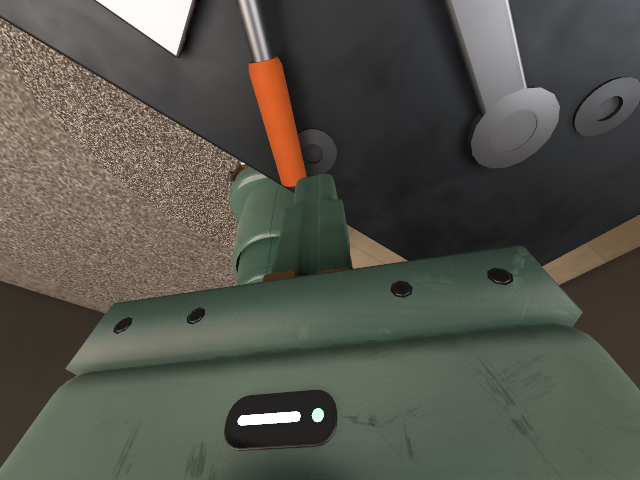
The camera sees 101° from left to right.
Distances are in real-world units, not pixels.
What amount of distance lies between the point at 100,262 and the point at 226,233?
2.763ft

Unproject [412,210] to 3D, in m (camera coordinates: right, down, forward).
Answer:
(0.105, -0.034, 0.301)

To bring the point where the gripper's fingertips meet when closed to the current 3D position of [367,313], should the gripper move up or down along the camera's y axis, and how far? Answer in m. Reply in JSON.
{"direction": "down", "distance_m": 0.043}

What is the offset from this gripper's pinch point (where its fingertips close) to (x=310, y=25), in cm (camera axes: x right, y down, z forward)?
(-0.6, -13.1, 4.6)

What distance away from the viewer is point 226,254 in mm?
1489

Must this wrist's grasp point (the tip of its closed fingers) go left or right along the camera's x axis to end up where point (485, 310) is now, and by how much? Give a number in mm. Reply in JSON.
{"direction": "right", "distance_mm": 34}

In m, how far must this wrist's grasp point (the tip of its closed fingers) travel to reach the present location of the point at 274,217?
0.577

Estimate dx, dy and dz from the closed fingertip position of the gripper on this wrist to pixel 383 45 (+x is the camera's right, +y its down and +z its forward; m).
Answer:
(0.050, -0.121, 0.052)

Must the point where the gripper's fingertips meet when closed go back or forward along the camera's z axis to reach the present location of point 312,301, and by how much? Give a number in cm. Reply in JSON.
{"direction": "back", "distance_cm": 8.8}

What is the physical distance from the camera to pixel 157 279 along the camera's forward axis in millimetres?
1652

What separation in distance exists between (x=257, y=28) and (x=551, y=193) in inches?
12.60

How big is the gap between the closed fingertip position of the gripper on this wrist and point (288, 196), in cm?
63.0

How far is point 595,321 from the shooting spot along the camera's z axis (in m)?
1.364

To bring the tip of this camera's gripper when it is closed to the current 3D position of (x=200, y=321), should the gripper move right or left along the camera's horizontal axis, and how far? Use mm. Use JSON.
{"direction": "left", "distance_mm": 28}

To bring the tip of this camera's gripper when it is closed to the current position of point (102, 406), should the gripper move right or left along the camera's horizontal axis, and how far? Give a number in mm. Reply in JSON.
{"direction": "left", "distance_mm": 41}

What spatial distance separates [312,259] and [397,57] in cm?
19.9

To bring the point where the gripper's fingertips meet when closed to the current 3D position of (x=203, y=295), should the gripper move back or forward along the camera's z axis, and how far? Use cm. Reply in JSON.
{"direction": "back", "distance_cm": 7.9}

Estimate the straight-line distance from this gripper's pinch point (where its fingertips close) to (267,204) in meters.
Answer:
0.627

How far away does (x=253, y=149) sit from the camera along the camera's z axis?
0.850 feet

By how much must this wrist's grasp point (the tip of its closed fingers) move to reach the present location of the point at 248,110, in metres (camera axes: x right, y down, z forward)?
(-0.062, -0.088, 0.086)
